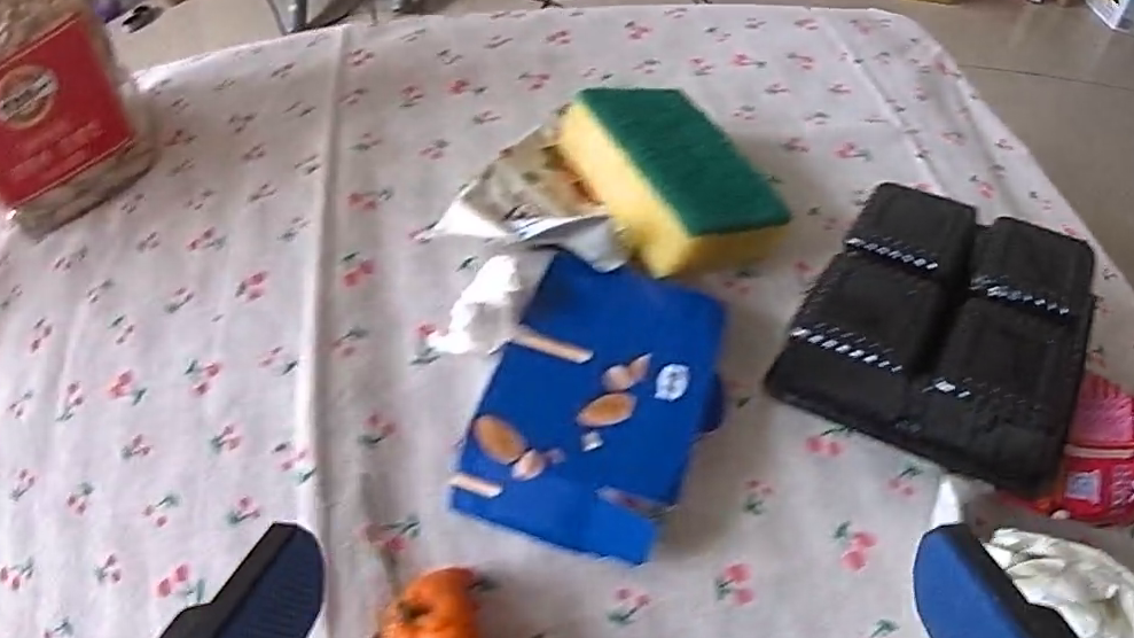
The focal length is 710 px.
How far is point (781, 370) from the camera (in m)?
0.245
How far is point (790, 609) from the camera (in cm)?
21.0
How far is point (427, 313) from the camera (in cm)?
26.4
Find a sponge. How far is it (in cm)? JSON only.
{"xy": [687, 199], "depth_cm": 25.4}
